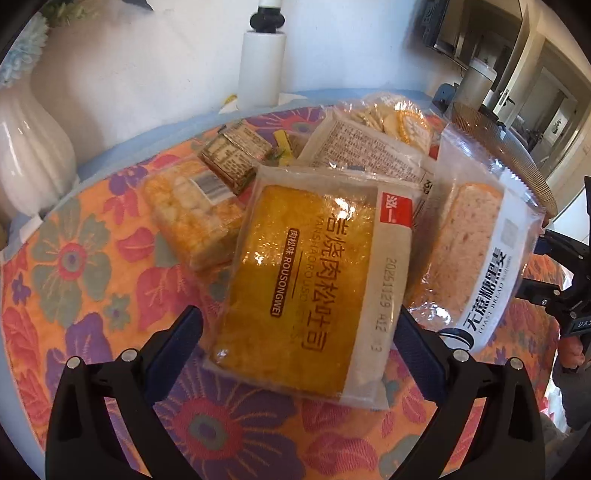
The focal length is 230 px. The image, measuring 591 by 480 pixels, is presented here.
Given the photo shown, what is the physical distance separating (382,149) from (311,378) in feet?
0.430

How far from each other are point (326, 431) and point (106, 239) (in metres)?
0.179

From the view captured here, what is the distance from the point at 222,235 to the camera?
0.109 metres

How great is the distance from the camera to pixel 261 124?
7.27 inches

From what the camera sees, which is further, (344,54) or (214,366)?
(344,54)

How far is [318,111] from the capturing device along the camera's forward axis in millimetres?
208

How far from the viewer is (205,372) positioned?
0.312ft

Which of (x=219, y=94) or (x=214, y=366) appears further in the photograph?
(x=219, y=94)

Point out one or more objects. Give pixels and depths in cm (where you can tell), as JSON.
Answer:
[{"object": "yellow toast bag", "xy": [306, 281], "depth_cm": 9.5}, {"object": "clear bread bag", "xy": [478, 251]}]

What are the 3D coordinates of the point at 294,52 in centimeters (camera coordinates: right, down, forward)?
(-0.1, -26.1, 24.3)

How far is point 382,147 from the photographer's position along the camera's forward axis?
0.420 feet

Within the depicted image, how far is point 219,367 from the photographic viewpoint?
0.091 metres

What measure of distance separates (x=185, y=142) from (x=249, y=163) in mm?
68

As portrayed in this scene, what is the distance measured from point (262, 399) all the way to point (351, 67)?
46.0 centimetres

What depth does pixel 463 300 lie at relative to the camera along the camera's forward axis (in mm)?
95

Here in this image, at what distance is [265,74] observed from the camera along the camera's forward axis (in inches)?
8.01

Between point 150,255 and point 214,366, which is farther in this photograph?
point 150,255

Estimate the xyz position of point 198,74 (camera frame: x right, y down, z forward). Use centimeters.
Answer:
(-11.1, -19.1, 19.8)
